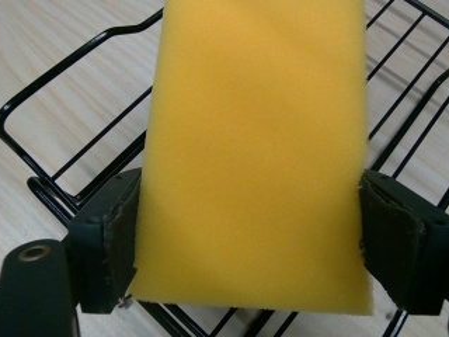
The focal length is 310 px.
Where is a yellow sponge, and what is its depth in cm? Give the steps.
Pixel: (247, 239)
Edge pixels: (145, 156), (364, 156)
Size in the image = 364 − 145 = 219 px
Physical size ≈ 6.7 cm
Depth = focal length × physical size ÷ size in the image = 310 × 6.7 ÷ 219 = 9.5 cm
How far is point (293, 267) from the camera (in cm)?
8.8
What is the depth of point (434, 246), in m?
0.064
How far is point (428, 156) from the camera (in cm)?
16.9
